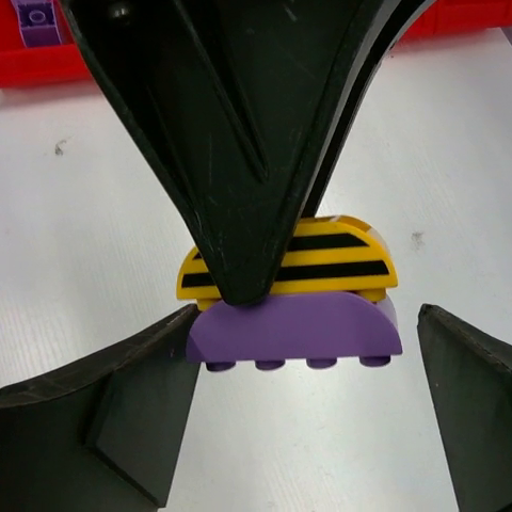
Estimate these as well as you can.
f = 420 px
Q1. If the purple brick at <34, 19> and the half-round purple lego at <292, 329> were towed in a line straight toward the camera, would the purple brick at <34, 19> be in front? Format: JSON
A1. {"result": "no"}

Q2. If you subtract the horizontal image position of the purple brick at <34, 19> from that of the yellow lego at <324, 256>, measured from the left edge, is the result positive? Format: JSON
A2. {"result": "yes"}

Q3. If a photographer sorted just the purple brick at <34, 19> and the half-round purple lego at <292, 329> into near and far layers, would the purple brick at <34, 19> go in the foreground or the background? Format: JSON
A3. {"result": "the background"}

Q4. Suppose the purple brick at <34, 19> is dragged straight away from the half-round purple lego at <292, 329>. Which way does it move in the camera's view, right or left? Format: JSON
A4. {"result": "left"}

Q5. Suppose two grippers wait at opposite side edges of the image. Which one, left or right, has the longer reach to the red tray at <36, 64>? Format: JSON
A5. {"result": "right"}

